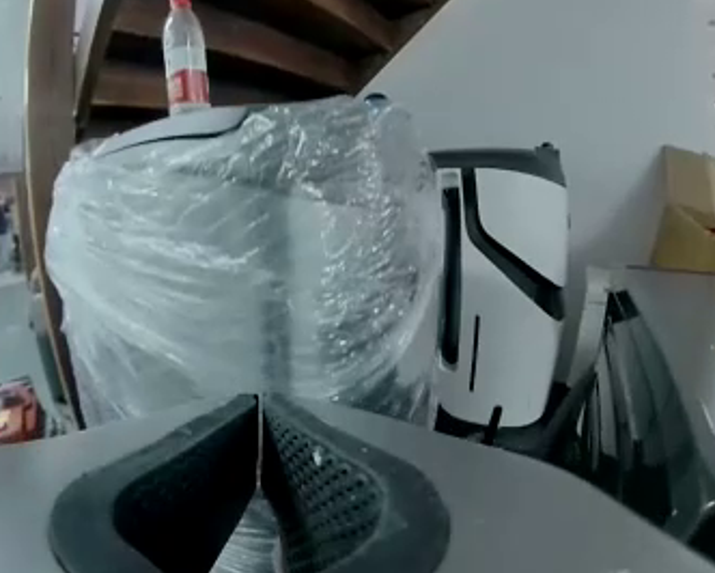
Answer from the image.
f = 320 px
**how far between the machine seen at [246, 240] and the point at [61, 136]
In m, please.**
0.897m

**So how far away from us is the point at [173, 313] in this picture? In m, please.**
0.286m

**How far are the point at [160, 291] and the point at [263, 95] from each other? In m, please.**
1.220m

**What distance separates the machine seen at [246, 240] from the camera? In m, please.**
0.256m

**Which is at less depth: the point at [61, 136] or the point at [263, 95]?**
The point at [61, 136]

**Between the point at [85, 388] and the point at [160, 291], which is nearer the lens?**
The point at [160, 291]

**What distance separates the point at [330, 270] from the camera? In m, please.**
0.290m

